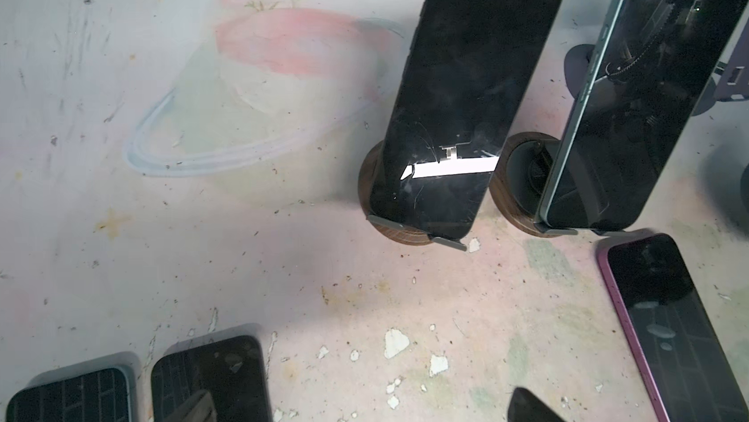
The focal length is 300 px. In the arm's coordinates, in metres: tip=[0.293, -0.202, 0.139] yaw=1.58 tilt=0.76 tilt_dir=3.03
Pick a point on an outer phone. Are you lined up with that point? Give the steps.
Outer phone: pixel (688, 378)
Where the gripper would land if lowered vertically: (334, 360)
Gap right in the picture ~ 0.278 m
Gap up in the picture ~ -0.016 m
Picture right, in the arm's axes = (cos(yaw), sin(yaw)) = (cos(1.58), sin(1.58)) = (-0.009, 1.000)
Picture up, in the arm's axes = (-sin(yaw), cos(yaw)) = (-1.000, -0.009)
Move = gap right * picture right + gap up * picture up = 0.278 * (-0.009, 1.000) + (-0.016) * (-1.000, -0.009) = (0.013, 0.278) m
Target = tip + move = (0.293, -0.202) + (0.013, 0.278) = (0.306, 0.076) m
Distance to move = sqrt(0.013**2 + 0.278**2) = 0.278 m
Lined up (within 0.02 m)? 0.278 >= 0.02, so no
